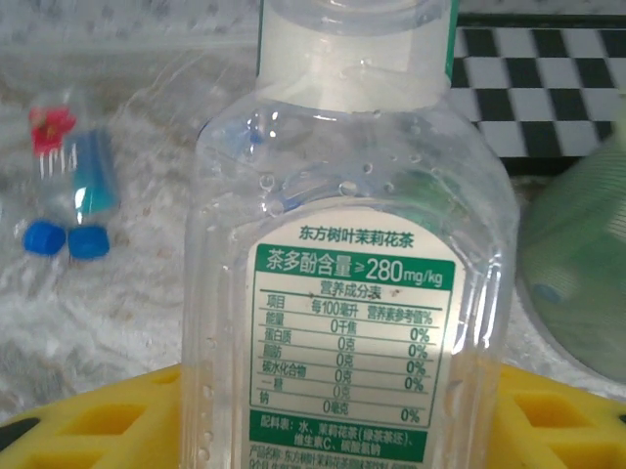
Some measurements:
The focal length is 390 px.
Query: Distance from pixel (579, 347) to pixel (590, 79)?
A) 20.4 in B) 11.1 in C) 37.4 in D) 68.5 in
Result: B) 11.1 in
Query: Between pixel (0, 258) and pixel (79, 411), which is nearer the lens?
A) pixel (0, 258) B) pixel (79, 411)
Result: B) pixel (79, 411)
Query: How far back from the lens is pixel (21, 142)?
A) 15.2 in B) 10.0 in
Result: A) 15.2 in
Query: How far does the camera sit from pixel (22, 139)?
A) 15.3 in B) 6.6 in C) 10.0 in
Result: A) 15.3 in
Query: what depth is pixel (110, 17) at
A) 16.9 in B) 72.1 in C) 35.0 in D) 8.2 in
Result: A) 16.9 in
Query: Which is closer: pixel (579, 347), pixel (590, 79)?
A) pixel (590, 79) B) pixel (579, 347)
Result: B) pixel (579, 347)
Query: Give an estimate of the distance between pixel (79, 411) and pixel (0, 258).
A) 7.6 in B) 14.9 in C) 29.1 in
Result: B) 14.9 in
